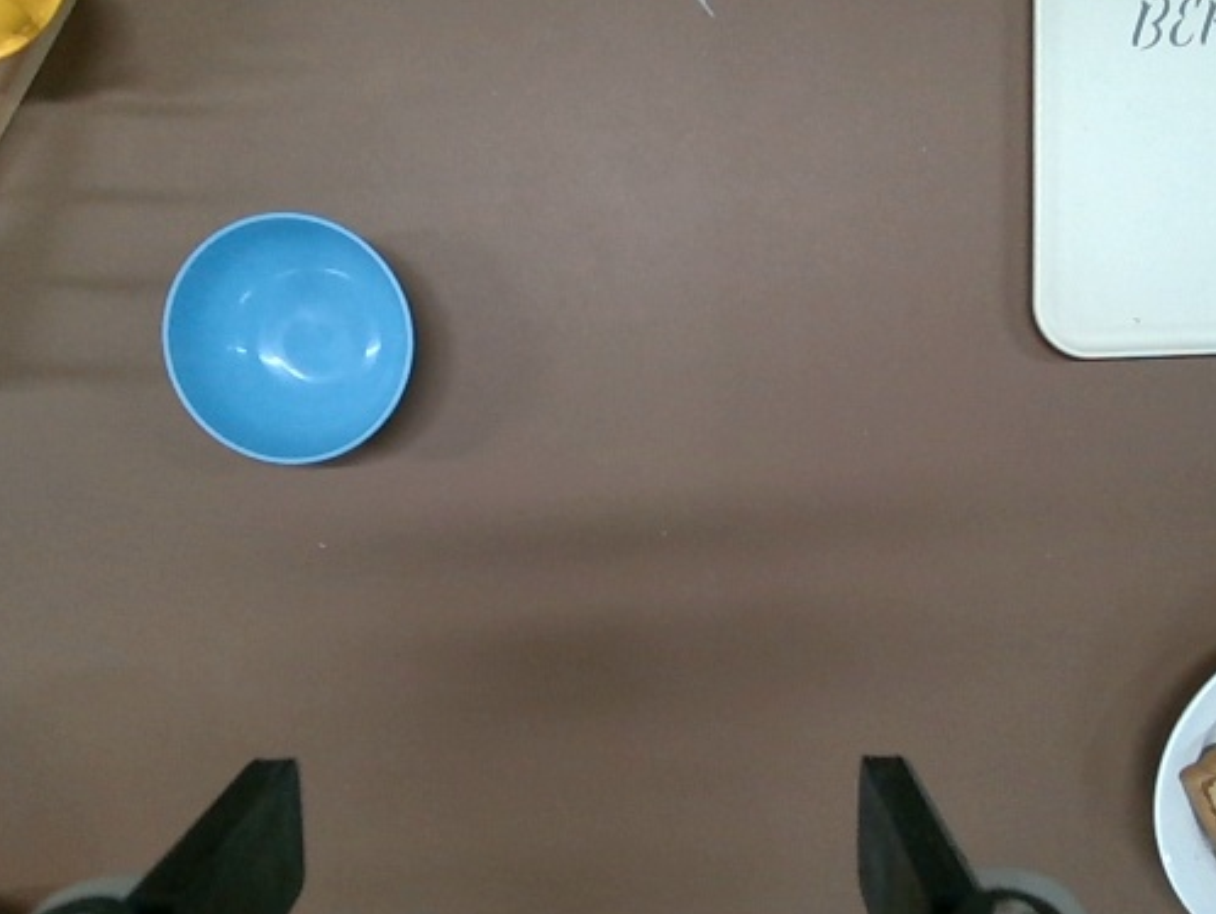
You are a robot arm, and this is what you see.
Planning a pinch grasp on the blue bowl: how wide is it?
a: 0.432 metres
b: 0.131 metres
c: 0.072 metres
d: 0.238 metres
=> b: 0.131 metres
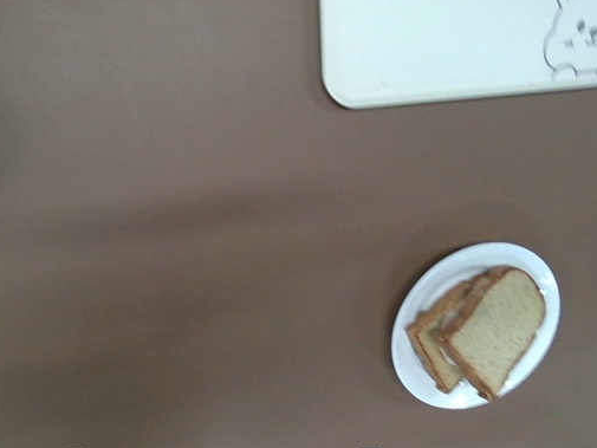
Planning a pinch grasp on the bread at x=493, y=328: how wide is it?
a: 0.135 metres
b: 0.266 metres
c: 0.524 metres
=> a: 0.135 metres
